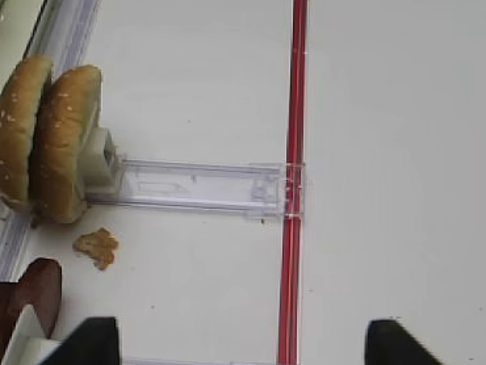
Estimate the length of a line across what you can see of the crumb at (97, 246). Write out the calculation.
Real size ≈ 2.4 cm
Edge pixels: (85, 234), (113, 262)
Size in pixels = √((113 − 85)² + (262 − 234)²) = 40 px
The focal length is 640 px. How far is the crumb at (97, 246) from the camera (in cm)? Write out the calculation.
Depth = focal length × real size ÷ size in pixels = 640 × 2.4 ÷ 40 = 38.4 cm
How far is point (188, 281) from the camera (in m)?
0.36
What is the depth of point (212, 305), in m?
0.36
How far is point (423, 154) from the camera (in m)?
0.42
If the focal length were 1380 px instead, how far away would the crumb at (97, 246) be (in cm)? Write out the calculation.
Depth = focal length × real size ÷ size in pixels = 1380 × 2.4 ÷ 40 = 82.8 cm
